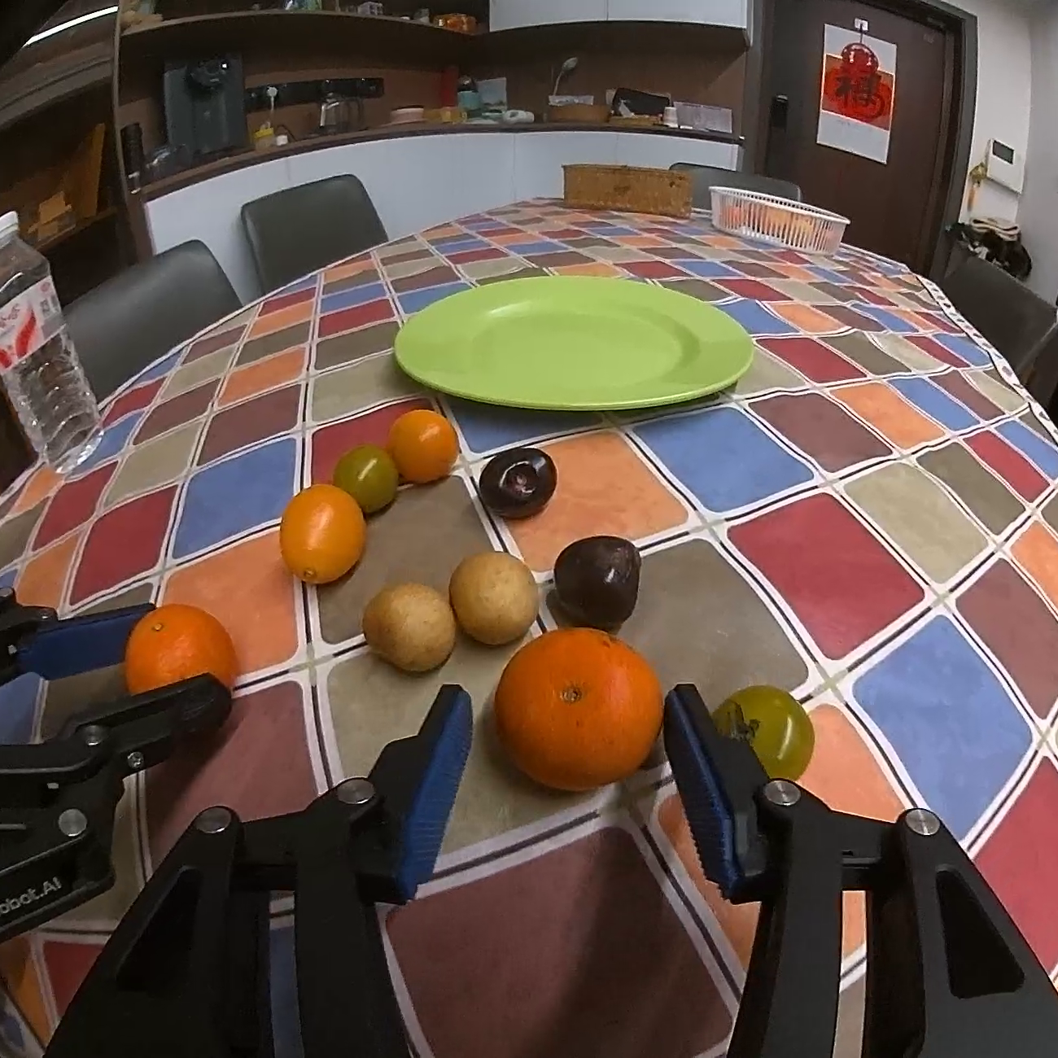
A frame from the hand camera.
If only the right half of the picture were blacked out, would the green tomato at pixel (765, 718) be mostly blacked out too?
yes
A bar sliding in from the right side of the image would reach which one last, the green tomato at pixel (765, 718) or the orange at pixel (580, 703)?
the orange
